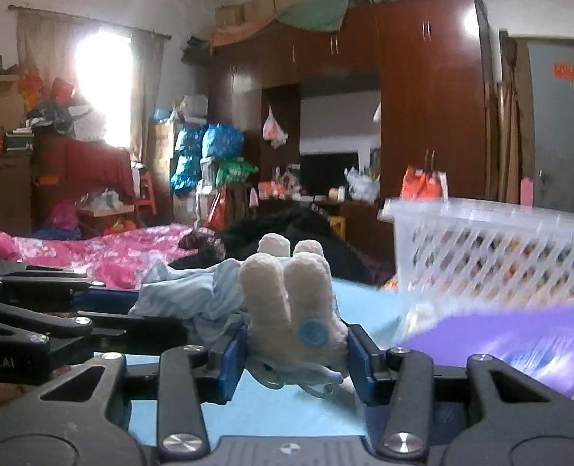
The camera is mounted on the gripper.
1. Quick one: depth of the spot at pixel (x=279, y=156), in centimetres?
Roughly 340.1 cm
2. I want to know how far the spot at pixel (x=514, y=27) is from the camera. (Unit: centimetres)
Roughly 226.7 cm
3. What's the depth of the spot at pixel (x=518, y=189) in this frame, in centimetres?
Roughly 229.8 cm
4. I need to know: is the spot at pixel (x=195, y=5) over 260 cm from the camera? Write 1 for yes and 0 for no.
1
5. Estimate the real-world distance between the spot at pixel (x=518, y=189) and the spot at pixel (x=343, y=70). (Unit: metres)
Roughly 1.565 m
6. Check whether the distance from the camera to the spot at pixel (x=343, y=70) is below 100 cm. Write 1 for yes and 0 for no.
0
